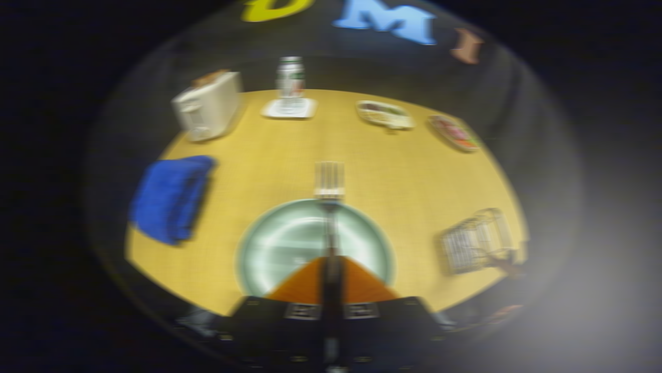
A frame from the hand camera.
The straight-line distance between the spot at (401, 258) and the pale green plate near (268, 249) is 7.7 inches.
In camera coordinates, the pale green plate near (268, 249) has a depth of 7.8 inches.
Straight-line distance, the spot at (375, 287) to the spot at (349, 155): 11.4 inches.
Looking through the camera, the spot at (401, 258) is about 8.8 inches away.
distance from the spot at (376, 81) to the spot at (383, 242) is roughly 25.8 inches
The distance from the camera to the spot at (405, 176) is 12.7 inches.
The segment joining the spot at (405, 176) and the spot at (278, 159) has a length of 10.1 inches.
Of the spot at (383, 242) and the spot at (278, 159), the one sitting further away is the spot at (278, 159).
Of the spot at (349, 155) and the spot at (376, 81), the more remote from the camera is the spot at (376, 81).
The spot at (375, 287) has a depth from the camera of 3.5 inches.
